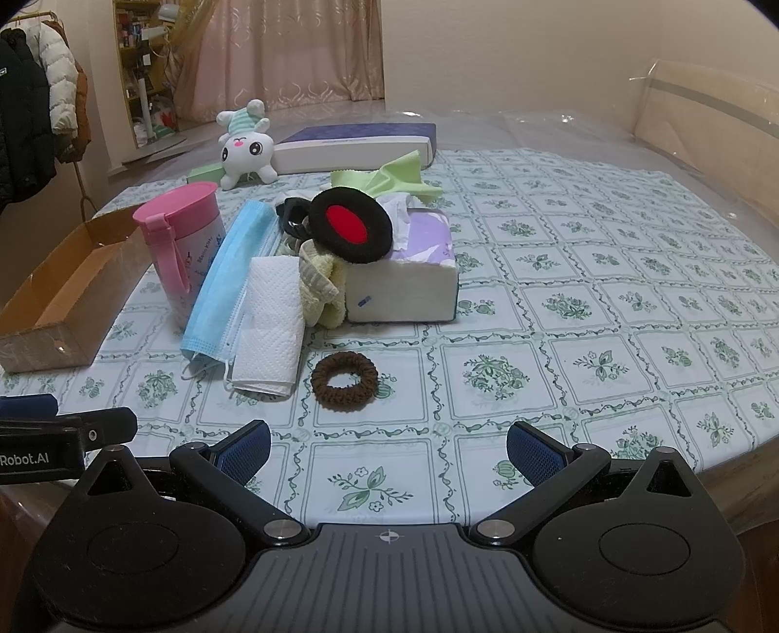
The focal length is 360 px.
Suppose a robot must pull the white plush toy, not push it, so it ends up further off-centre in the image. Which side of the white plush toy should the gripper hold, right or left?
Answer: Left
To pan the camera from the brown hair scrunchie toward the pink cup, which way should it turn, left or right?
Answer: Left
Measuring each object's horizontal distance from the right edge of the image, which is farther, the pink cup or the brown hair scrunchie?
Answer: The pink cup
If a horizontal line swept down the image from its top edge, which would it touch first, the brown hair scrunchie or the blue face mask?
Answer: The blue face mask
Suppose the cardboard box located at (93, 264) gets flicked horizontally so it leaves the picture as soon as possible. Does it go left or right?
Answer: Left
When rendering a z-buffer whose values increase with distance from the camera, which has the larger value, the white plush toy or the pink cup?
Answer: The white plush toy
